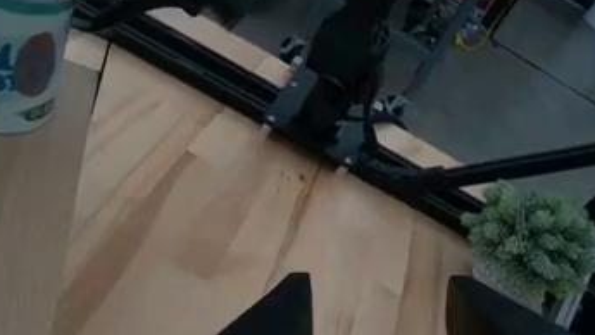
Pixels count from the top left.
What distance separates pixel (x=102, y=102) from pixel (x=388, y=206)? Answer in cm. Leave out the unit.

36.1

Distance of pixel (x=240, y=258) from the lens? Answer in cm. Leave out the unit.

53.7

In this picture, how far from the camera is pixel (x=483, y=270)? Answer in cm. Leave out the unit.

63.9

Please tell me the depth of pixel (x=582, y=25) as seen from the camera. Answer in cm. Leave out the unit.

587.2

